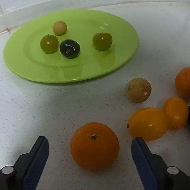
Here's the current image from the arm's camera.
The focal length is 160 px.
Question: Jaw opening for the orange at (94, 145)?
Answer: 0.04 m

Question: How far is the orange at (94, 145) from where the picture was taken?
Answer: 0.11 m

